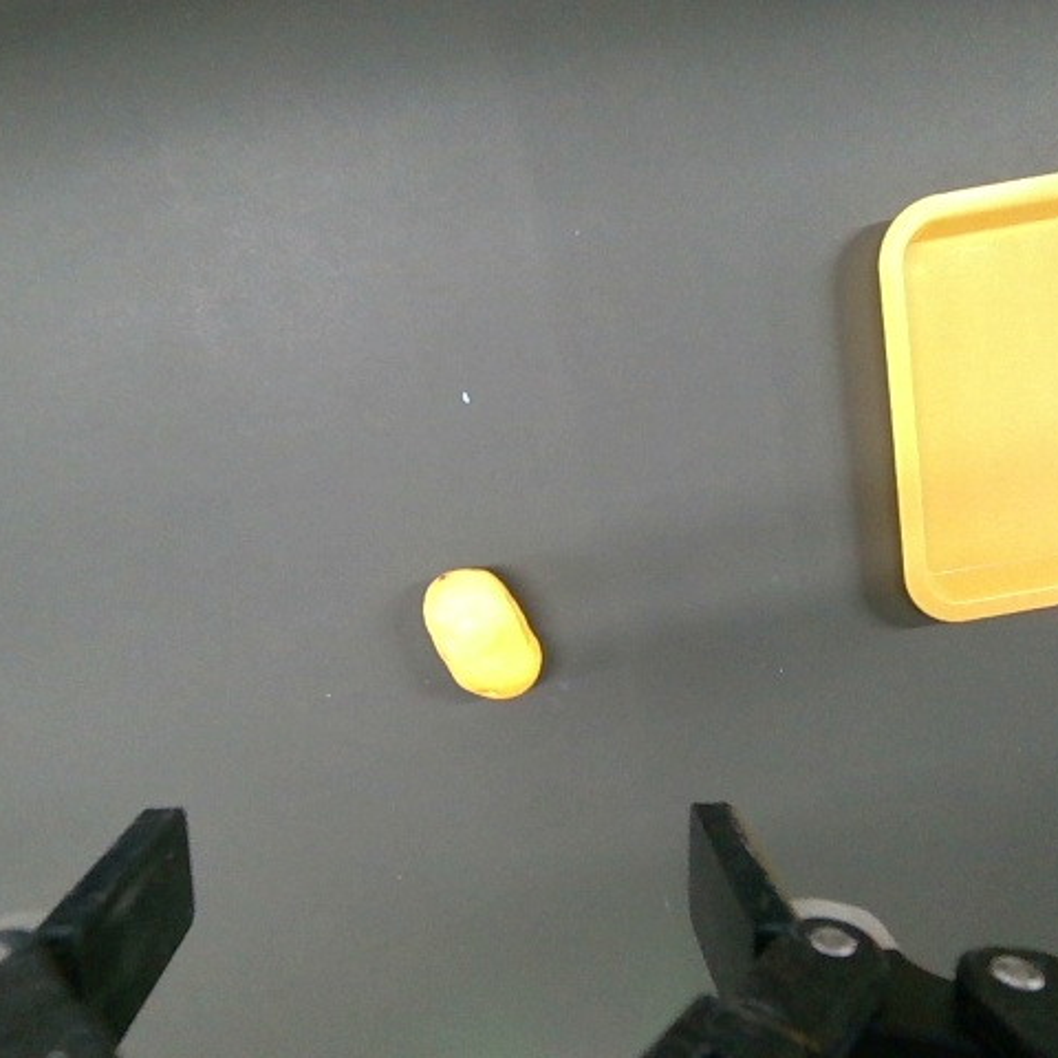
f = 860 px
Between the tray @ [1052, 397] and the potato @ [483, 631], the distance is 38.8 cm.
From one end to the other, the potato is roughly 9.1 cm.
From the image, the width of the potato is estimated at 6.2 cm.
